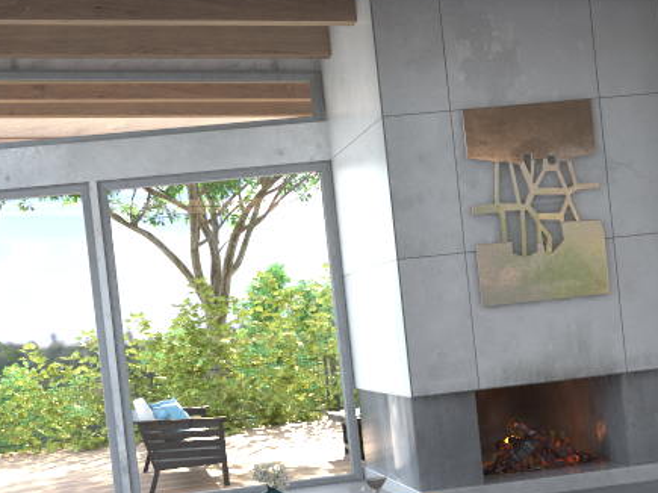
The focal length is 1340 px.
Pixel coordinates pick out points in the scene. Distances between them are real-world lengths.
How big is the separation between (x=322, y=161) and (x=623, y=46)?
9.21 feet

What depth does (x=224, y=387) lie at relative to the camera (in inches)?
434

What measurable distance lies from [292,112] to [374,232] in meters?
1.91

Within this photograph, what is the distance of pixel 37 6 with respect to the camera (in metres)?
9.34

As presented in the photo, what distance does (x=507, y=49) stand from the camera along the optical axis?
9.37 meters

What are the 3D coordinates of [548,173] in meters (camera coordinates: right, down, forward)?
(1.50, -0.50, 9.32)

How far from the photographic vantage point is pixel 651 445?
373 inches

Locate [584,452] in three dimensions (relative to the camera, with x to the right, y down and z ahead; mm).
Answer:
(1882, 1520, 9824)

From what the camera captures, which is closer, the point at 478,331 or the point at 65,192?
the point at 478,331

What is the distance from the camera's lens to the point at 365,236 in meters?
10.1

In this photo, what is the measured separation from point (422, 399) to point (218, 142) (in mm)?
3095

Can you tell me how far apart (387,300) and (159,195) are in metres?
2.49

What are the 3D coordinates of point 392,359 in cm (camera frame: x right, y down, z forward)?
(45, 81, 957)

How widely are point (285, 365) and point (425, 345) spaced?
89.0 inches

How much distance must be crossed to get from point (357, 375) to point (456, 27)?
3097 mm

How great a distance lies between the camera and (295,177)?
11.2 m

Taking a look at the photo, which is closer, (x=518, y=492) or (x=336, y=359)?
(x=518, y=492)

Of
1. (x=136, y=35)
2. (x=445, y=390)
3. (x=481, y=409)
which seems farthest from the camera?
(x=481, y=409)

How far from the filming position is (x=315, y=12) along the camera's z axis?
9650mm

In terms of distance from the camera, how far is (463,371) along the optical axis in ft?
30.0

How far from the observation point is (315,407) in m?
11.1

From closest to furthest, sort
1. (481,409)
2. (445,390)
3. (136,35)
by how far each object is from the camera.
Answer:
1. (445,390)
2. (136,35)
3. (481,409)

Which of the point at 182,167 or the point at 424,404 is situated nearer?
the point at 424,404
